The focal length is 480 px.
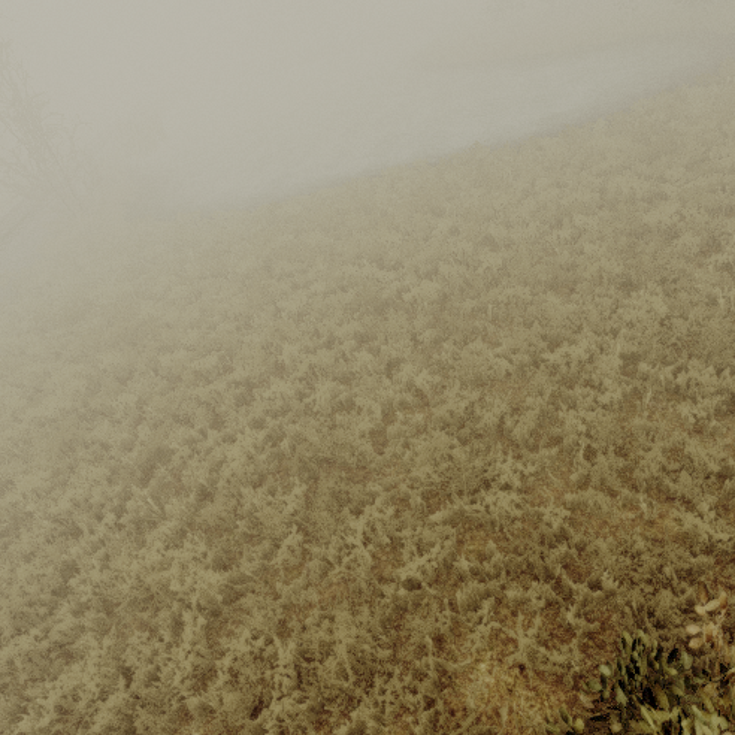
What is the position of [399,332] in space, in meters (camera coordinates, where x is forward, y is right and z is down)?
(8.63, 0.61, -0.66)

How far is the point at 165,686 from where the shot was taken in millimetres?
5400

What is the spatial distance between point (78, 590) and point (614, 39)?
101 feet

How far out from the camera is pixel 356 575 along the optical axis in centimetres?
572

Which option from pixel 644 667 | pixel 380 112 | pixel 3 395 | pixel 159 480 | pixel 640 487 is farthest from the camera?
pixel 380 112

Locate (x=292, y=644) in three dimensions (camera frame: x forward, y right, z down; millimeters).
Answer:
(4981, -714, 2706)

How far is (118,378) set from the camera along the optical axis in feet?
36.7

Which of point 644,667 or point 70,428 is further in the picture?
point 70,428

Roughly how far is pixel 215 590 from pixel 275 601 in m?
0.70

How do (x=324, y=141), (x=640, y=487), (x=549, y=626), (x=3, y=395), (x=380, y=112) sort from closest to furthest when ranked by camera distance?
(x=549, y=626), (x=640, y=487), (x=3, y=395), (x=324, y=141), (x=380, y=112)

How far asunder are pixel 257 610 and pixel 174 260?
11.5 meters

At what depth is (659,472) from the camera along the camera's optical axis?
5222 mm

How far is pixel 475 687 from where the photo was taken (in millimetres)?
4527

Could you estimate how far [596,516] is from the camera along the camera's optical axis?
537 centimetres

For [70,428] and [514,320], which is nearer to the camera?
[514,320]

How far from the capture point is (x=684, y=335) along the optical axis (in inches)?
265

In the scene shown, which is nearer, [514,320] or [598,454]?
[598,454]

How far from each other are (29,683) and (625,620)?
21.1ft

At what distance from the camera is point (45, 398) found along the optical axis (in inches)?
419

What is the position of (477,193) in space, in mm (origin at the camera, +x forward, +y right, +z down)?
(12405, 2991, -4717)

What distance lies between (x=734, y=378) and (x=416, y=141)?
16.9 metres

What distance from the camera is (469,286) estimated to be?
29.5ft

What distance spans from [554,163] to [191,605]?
13296mm
